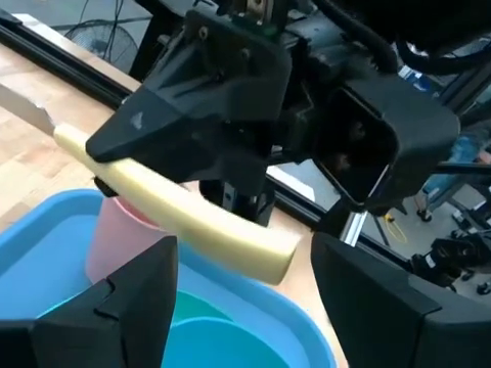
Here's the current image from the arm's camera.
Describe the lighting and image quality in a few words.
Brightly lit, slightly soft image
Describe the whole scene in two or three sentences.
A black robot gripper holds a utensil with a thick cream-coloured handle and a flat metal end above a blue tray on a wooden table. Pink and teal containers sit in the tray, and the dark fingers of the camera's own gripper frame the bottom of the view. Black rails, cables and a fan can be seen in the background.
how far in front of the tool tip is the pink cup at (119,234), along the approach
(in centimeters) Use a full sentence.
Looking down the gripper's axis, the fingertips are behind the pink cup at (119,234) by 13.5 centimeters.
Quick one: fingertip distance to the knife at (187,209), in centimeters? Use a full sentence.
The separation between the fingertips and the knife at (187,209) measures 2.2 centimeters.
Compute the lateral displacement of the pink cup at (119,234) from the center of the fingertips. (in centimeters) Use a full sentence.
The lateral move that lines the hand up with the pink cup at (119,234) is 8.3 centimeters left.
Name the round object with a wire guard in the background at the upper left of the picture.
A fan
